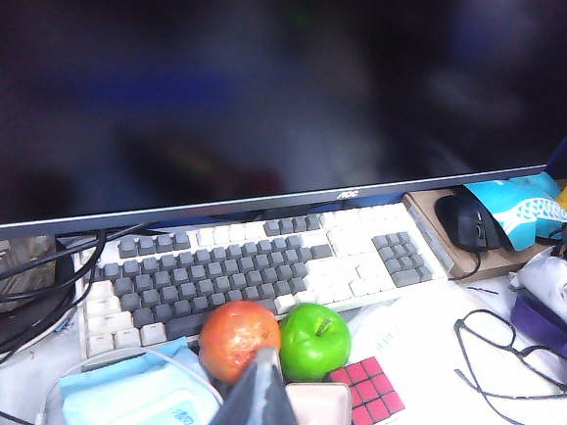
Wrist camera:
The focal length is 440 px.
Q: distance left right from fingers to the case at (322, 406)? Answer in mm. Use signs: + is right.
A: 22
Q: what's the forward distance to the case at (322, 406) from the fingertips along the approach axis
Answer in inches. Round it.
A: 7
